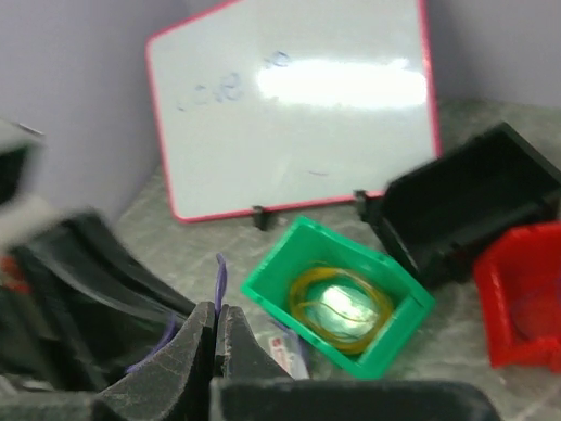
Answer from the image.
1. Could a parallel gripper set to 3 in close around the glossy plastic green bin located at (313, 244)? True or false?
false
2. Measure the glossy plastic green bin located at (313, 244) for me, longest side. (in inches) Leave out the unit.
7.3
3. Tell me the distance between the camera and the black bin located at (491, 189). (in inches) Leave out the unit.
22.5
